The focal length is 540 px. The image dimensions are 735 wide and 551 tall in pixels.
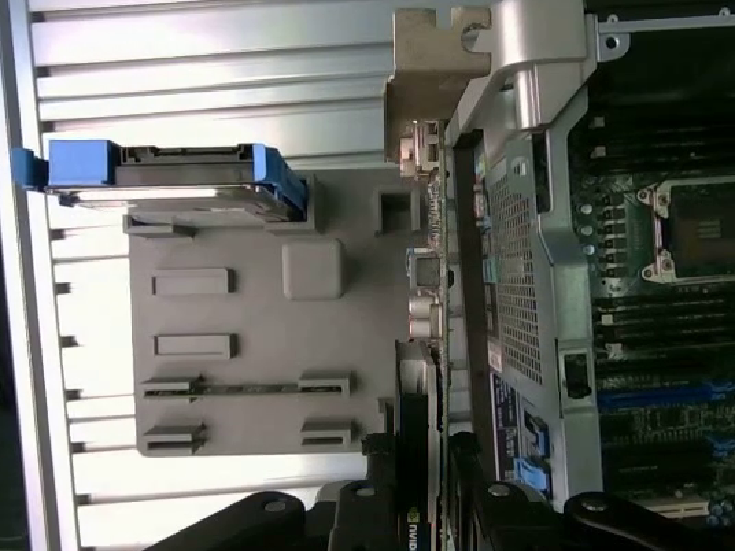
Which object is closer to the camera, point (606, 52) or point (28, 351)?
point (606, 52)

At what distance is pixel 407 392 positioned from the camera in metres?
0.143

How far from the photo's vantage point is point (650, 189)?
1.235 feet

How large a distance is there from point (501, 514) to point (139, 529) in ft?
1.301

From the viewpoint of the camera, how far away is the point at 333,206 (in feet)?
1.305

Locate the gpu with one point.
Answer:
[423, 296]

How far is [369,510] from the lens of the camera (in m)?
0.098

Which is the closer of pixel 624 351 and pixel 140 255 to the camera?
pixel 624 351

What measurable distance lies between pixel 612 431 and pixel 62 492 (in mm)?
412

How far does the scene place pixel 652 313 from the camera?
0.376 m

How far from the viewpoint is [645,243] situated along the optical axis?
377 millimetres

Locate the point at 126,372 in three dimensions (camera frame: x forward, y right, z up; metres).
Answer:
(0.409, -0.179, -0.073)

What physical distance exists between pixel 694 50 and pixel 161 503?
45.2cm

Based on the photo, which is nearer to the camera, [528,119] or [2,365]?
[528,119]

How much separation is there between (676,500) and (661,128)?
10.54 inches

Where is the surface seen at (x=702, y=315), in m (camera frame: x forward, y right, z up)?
(0.375, 0.242, -0.029)

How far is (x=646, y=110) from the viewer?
37.5 centimetres

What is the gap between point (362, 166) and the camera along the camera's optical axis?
1.327ft
